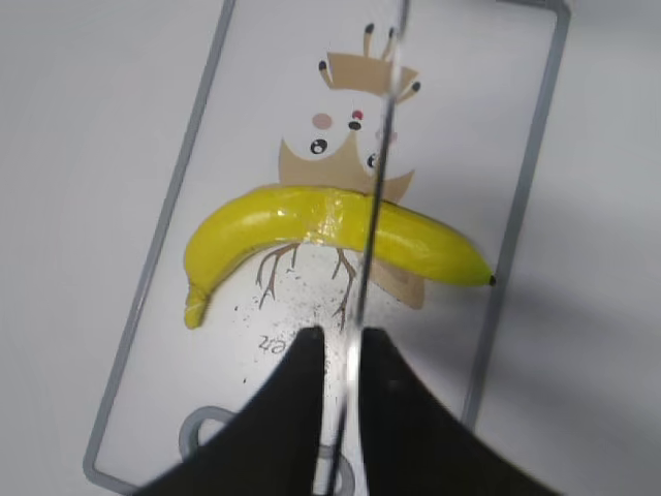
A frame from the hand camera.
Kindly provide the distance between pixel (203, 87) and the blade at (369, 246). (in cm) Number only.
15.9
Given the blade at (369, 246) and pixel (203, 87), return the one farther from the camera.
pixel (203, 87)
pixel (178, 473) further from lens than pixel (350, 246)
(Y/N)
N
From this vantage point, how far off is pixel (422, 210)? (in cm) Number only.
31.6
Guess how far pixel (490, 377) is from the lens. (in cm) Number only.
30.4
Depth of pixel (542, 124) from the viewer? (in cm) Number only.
31.3
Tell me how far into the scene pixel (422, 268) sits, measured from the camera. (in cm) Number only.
28.4
